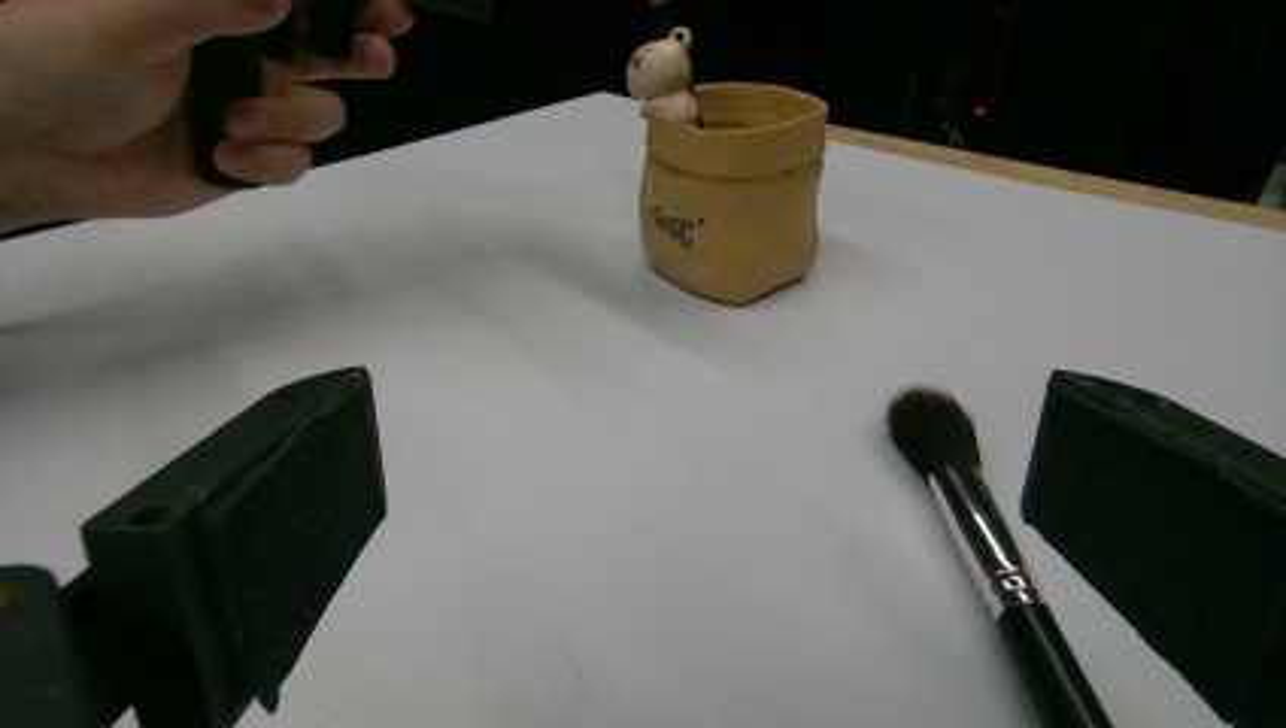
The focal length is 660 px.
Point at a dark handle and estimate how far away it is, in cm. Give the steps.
Location: (1020, 623)
Opposite edges: (1025, 685), (1076, 658)
Span in the image = sqrt((1076 - 1025)^2 + (685 - 658)^2) = 58 px
True span: about 1.2 cm
Depth = focal length * true span / span in the image = 660 * 1.2 / 58 = 13.7 cm
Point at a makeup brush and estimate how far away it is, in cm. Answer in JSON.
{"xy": [929, 426], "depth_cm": 19.5}
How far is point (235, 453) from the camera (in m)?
0.066
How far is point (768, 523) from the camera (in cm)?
18.8
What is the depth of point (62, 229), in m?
0.410
